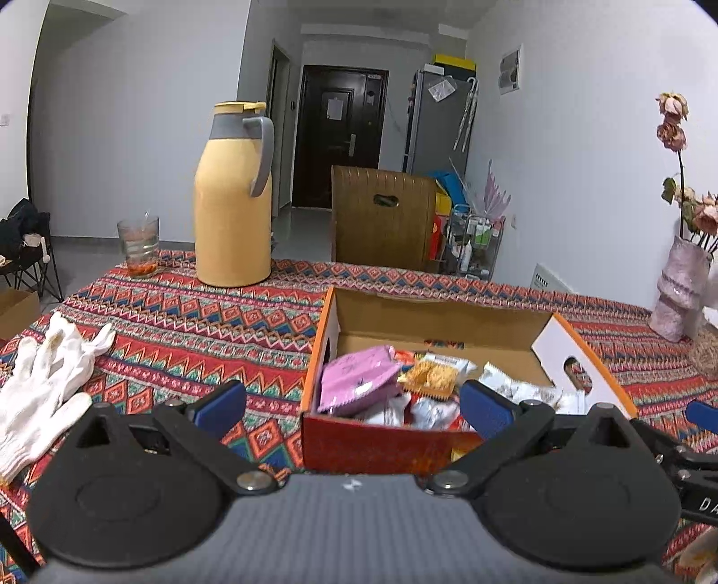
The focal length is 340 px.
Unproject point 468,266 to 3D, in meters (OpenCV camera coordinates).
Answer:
(0.754, -0.221, 2.113)

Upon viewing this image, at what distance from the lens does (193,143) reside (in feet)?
7.672

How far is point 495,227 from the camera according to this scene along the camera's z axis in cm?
198.3

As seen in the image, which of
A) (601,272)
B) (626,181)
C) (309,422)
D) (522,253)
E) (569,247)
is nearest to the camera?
(309,422)

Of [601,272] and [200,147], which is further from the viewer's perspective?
[200,147]

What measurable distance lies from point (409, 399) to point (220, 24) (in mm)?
3029

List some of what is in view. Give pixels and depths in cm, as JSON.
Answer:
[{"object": "pink packet", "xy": [357, 380], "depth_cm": 25.9}, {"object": "biscuit pack", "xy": [433, 375], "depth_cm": 32.3}, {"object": "tablecloth", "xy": [189, 323], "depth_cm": 42.9}]

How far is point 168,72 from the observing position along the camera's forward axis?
2.027m

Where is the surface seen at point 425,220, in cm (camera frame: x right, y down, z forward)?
(26.3, -29.1, 119.4)

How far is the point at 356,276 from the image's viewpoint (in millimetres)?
638

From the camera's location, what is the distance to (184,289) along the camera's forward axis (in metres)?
0.524

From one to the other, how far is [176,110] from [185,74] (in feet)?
1.085

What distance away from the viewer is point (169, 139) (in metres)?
2.307

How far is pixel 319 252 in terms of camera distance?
3.050 meters

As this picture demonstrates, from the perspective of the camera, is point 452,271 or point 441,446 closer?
point 441,446

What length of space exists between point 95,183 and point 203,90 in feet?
4.790

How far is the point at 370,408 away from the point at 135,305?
41.1 centimetres

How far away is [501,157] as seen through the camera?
6.626 feet
